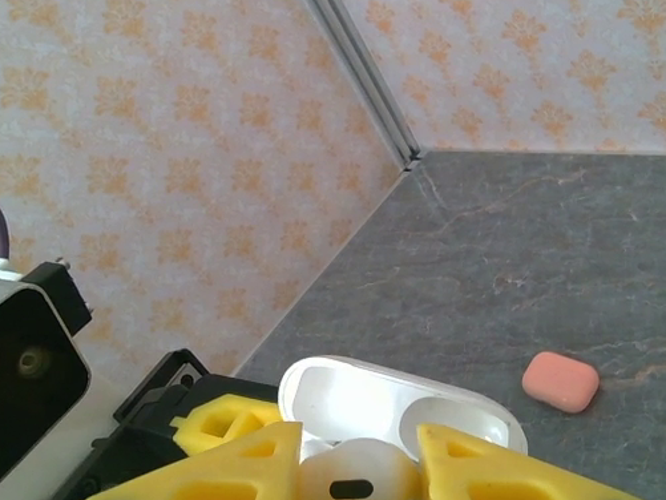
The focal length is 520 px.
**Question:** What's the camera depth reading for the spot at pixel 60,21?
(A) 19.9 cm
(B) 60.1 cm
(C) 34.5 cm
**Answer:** (B) 60.1 cm

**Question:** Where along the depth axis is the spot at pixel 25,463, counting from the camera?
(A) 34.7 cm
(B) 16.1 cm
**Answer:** (B) 16.1 cm

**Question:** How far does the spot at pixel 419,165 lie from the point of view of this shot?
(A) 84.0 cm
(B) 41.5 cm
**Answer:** (A) 84.0 cm

